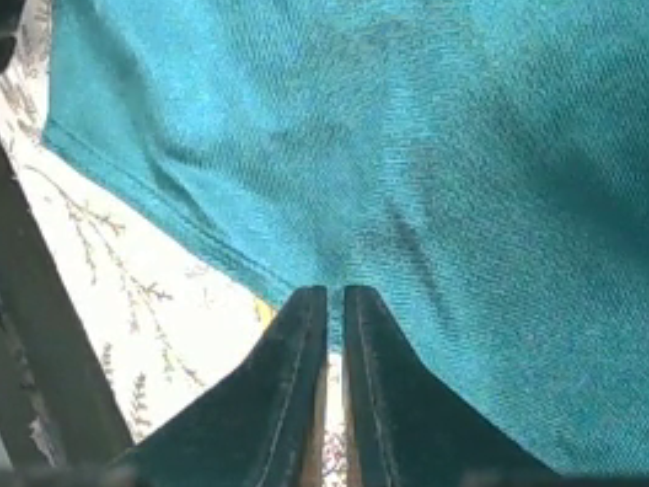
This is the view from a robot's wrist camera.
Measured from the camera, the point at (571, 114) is 158 millimeters away.
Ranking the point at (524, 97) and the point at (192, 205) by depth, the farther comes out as the point at (192, 205).
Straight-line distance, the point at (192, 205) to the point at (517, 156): 103 millimeters.
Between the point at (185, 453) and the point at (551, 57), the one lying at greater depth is the point at (551, 57).
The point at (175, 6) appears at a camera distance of 228 millimeters.
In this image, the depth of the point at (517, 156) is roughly 169 millimeters.
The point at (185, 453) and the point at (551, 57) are 101 millimeters apart.
